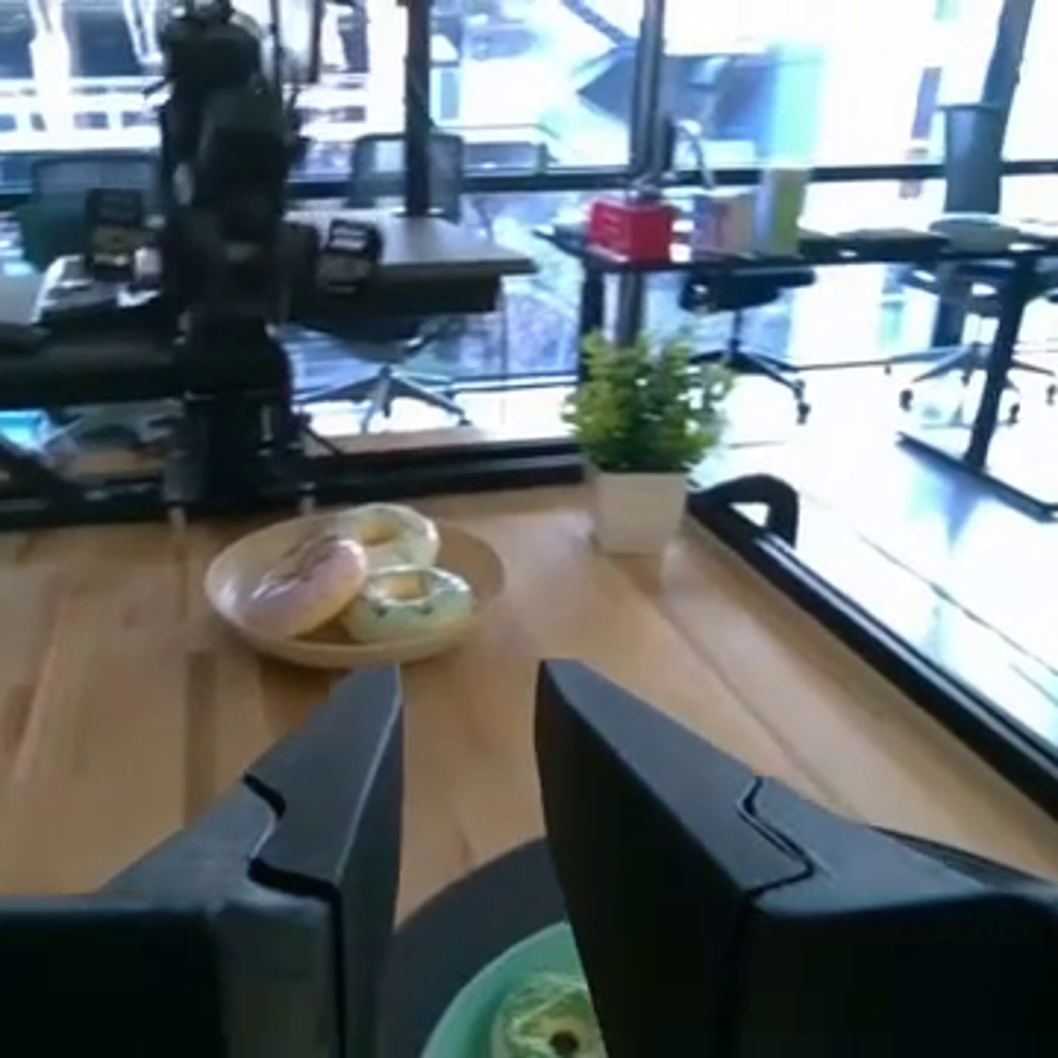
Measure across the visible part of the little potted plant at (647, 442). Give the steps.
Actual size: about 15.2 cm
Opposite edges: (644, 552), (651, 346)
Size in pixels = sqrt((651 - 644)^2 + (552 - 346)^2) = 206 px
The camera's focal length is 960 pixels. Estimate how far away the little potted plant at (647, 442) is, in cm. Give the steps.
Depth = focal length * actual size / size in pixels = 960 * 15.2 / 206 = 70.8 cm
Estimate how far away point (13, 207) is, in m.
3.313
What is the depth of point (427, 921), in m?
0.403
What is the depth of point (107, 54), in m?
3.194
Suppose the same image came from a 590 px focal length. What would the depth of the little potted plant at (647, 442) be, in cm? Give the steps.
Depth = focal length * actual size / size in pixels = 590 * 15.2 / 206 = 43.5 cm
